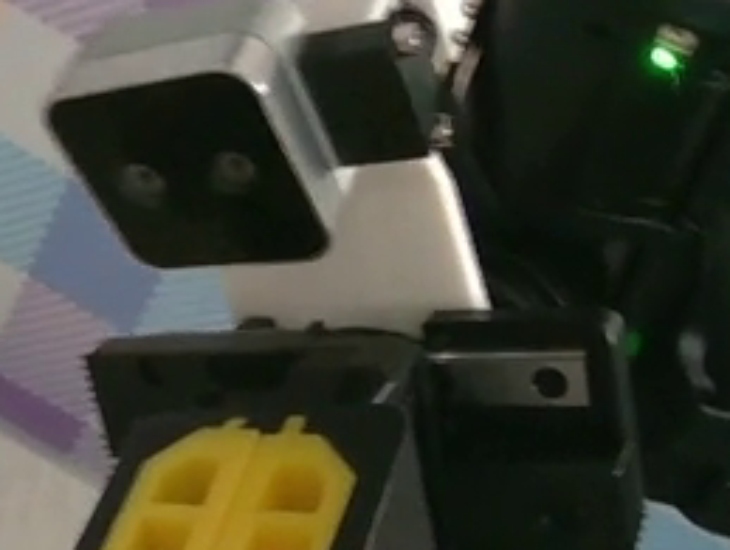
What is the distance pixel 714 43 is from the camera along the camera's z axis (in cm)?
23.6

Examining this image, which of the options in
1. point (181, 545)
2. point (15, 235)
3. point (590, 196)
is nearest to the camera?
point (181, 545)

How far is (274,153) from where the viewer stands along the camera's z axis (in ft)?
0.572

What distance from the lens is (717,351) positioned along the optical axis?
27.3 centimetres

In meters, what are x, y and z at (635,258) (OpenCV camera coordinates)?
(0.064, -0.004, 0.276)

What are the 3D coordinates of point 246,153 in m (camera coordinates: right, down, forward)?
(-0.019, -0.019, 0.175)

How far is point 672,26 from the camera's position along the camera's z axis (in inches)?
9.17

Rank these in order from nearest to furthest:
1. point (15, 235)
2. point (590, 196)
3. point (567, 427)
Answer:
point (567, 427), point (590, 196), point (15, 235)

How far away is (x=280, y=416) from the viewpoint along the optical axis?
0.184m

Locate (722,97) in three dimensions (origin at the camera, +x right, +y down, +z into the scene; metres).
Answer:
(0.075, -0.038, 0.247)

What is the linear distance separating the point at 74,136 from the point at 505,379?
0.085 meters

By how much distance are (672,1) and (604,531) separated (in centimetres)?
10.7

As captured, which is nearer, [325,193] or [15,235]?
[325,193]

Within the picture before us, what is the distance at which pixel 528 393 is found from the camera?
0.199m

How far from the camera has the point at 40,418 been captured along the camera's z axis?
32.30 inches

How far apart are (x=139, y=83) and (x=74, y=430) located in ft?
2.270

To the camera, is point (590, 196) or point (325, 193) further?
point (590, 196)

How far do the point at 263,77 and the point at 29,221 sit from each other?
2.053ft

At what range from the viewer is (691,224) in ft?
0.878

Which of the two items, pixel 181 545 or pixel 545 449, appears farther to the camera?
pixel 545 449

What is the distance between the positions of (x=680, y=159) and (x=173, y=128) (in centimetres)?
12.4

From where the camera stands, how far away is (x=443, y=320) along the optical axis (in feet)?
0.672

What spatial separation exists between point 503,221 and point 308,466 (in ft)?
0.345
